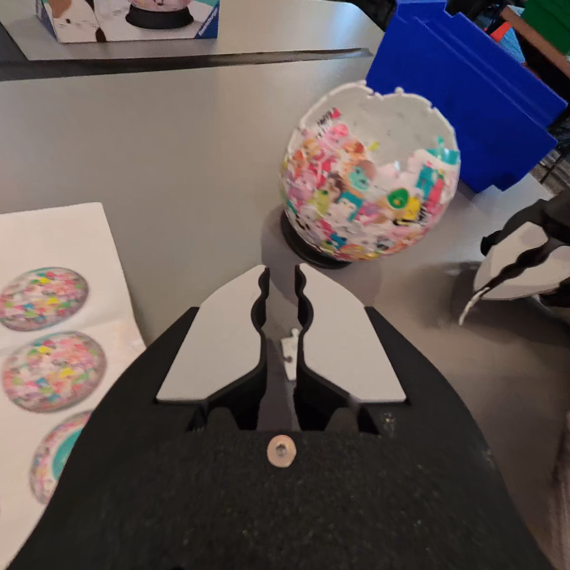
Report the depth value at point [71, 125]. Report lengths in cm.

Roughly 20.9 cm.

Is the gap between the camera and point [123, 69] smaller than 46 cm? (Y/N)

Y

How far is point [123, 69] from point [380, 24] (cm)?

Just about 347.7 cm.

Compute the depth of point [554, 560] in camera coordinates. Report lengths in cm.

The camera is 18.8 cm from point [554, 560].

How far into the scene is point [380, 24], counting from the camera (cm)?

About 244.8 cm.

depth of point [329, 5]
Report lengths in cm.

Roughly 51.5 cm from the viewpoint.

